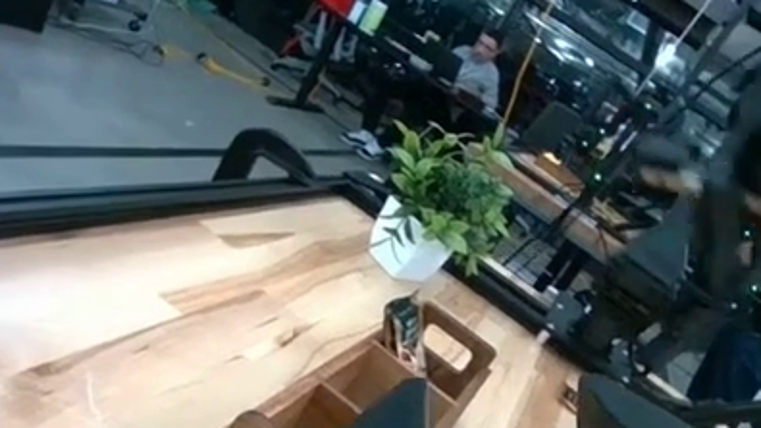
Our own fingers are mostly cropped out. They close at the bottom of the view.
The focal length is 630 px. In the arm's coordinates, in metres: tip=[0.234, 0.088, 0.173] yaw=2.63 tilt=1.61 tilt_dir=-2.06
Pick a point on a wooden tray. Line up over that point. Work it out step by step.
Wooden tray: at (313, 411)
Spot straight below the gripper: below the image
Offset right in the image ≈ -0.016 m
Offset up in the image ≈ 0.206 m
Image right, in the arm's axes = (cos(yaw), sin(yaw)) = (cos(2.63), sin(2.63)) = (-0.872, 0.490)
Image up, in the arm's axes = (-sin(yaw), cos(yaw)) = (-0.490, -0.872)
Move = offset right × image right + offset up × image up = -0.016 × (-0.872, 0.490) + 0.206 × (-0.490, -0.872) = (-0.087, -0.187) m
Goal = tip + move = (0.234, 0.088) + (-0.087, -0.187) = (0.147, -0.099) m
Length of the move = √((-0.087)² + (-0.187)²) = 0.206 m
Lined up before moving (within 0.02 m)? 0.206 ≥ 0.02, so no
